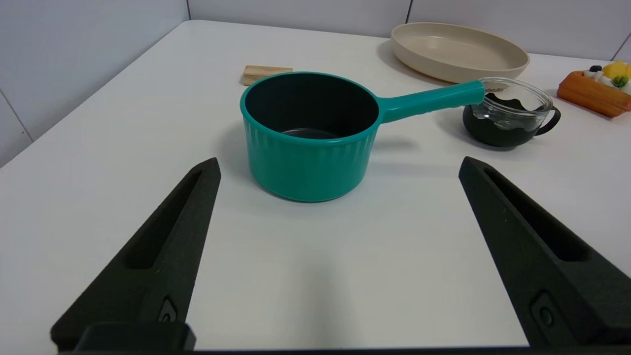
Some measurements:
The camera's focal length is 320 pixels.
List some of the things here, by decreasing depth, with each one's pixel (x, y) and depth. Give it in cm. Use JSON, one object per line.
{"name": "beige plate", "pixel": [452, 53], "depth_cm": 54.9}
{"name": "wooden block", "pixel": [578, 89], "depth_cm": 42.6}
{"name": "wooden block", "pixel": [251, 74], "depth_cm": 39.5}
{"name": "teal saucepan", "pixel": [310, 136], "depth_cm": 31.6}
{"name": "glass cup", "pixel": [511, 112], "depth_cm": 30.4}

